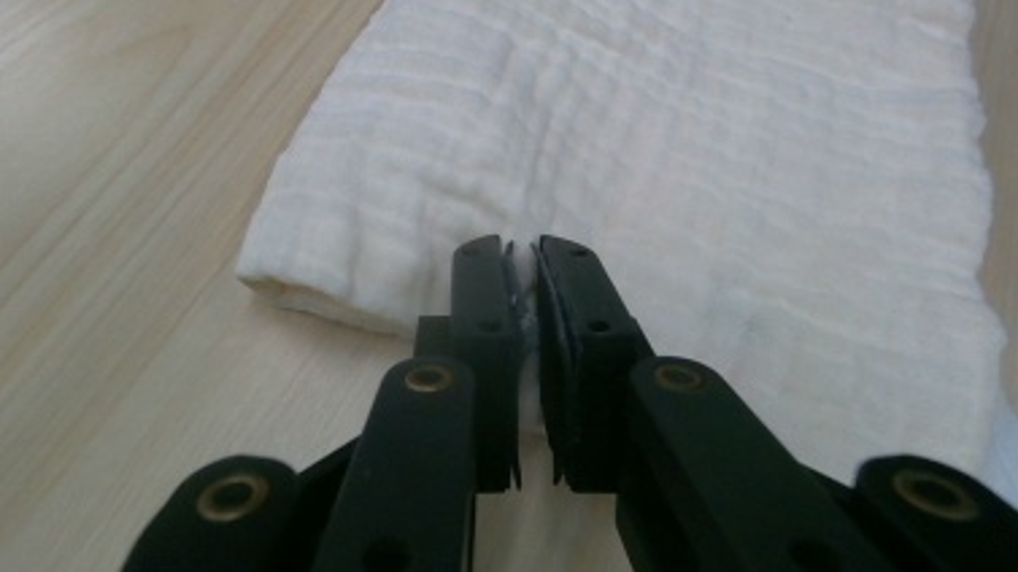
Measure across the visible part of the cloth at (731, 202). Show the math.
Actual span ≈ 16.6 cm
Edge pixels: (263, 202), (989, 202)
Span in the image = 989 − 263 = 726 px
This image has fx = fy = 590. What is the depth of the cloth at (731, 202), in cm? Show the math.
Distance = focal length × actual span ÷ span in the image = 590 × 16.6 ÷ 726 = 13.5 cm
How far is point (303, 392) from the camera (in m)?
0.105
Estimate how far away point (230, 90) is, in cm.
13.5
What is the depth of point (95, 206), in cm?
11.8
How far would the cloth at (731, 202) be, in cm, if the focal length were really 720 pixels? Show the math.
Distance = focal length × actual span ÷ span in the image = 720 × 16.6 ÷ 726 = 16.5 cm
